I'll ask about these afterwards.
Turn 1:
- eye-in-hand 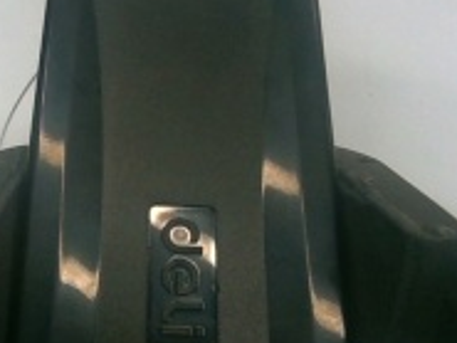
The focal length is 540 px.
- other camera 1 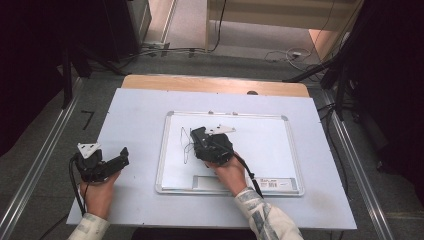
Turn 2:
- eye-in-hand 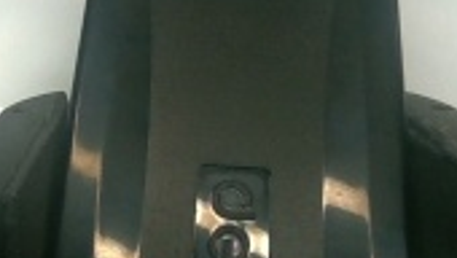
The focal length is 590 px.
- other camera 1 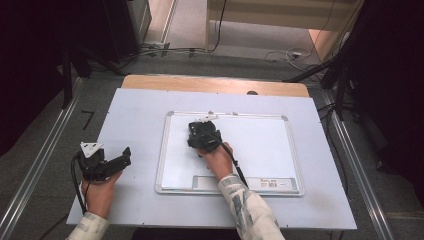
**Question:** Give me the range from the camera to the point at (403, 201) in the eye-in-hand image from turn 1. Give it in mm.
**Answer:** 82 mm

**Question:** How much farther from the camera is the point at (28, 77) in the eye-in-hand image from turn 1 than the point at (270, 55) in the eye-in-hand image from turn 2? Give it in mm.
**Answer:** 90 mm

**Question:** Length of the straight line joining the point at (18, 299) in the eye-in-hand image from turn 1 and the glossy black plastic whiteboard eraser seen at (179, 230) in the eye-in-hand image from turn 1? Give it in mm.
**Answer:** 25 mm

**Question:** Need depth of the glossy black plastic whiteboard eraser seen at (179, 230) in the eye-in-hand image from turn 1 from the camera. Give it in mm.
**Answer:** 79 mm

